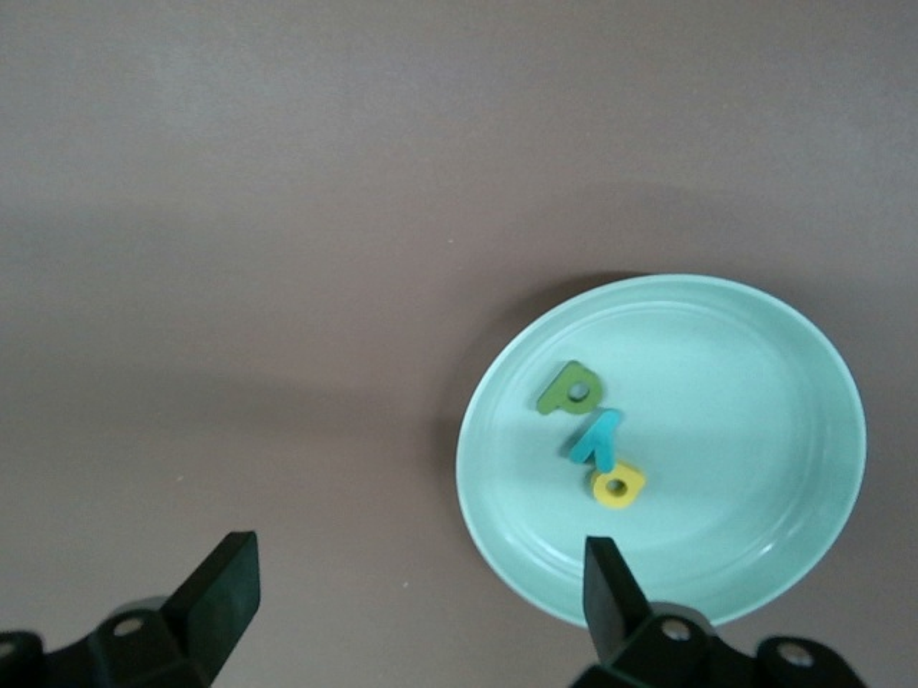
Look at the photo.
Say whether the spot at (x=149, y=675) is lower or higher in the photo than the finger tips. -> lower
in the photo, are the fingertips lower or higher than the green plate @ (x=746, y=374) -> lower
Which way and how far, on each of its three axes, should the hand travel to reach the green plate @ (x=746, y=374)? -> right: 15.5 cm, up: 3.2 cm and forward: 11.7 cm
